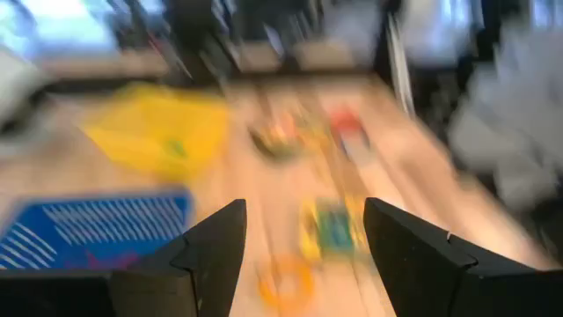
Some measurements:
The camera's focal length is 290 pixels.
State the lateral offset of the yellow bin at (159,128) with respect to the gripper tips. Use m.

0.200 m left

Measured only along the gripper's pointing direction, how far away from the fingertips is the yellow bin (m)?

around 0.328 m

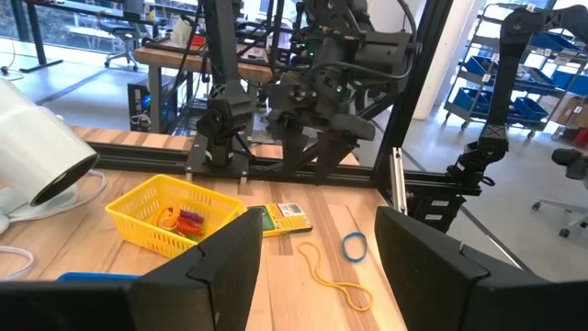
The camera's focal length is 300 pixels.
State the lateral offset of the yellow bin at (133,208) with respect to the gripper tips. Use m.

0.249 m left

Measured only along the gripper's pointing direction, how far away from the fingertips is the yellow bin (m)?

around 0.290 m

